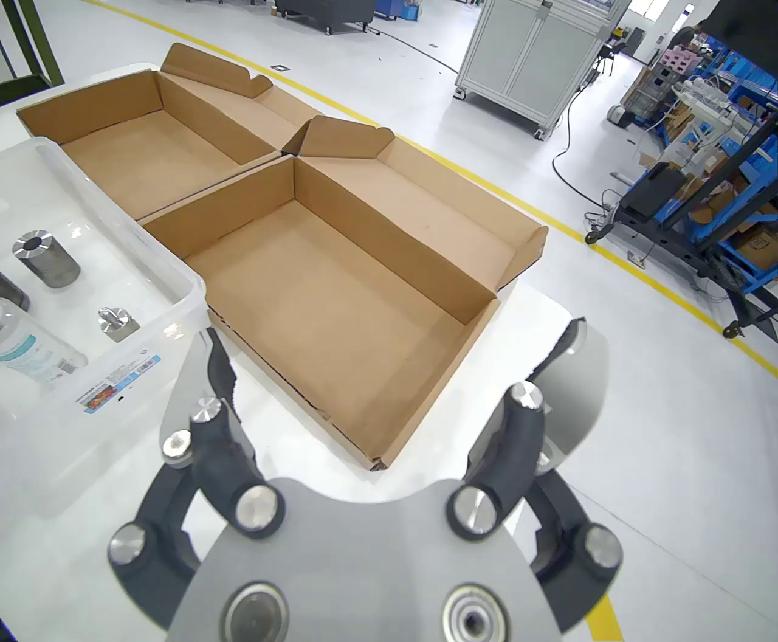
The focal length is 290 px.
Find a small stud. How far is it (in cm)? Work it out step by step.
Position in the image: (119, 323)
Edges: (104, 332), (127, 312)
Span in the image = sqrt((127 - 104)^2 + (332 - 312)^2) = 30 px
Actual span ≈ 2.5 cm
Depth = focal length * actual span / span in the image = 290 * 2.5 / 30 = 24.2 cm
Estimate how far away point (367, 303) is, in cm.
36.1
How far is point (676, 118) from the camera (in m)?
2.898
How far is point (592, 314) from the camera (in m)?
1.312
